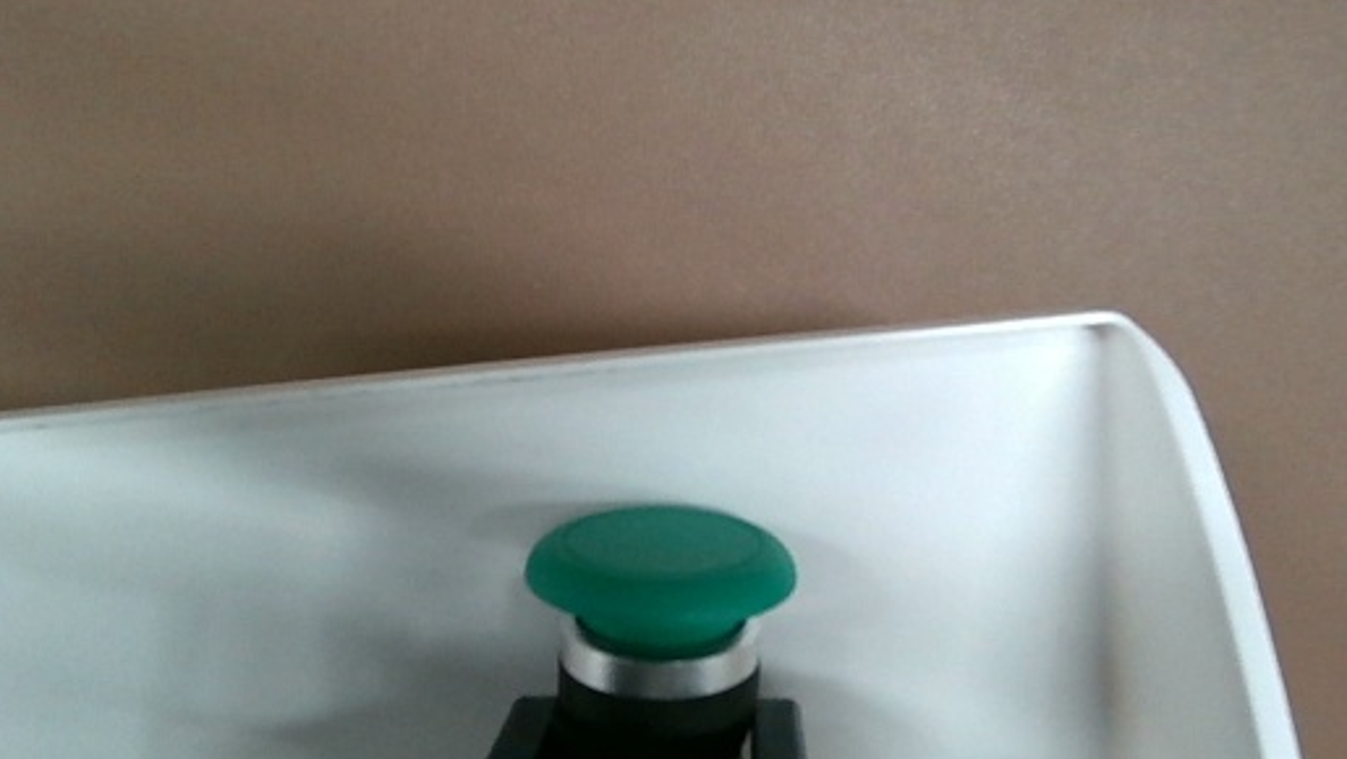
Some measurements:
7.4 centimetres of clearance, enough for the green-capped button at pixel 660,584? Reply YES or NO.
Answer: YES.
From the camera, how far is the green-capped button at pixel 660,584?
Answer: About 14.5 centimetres from the camera.
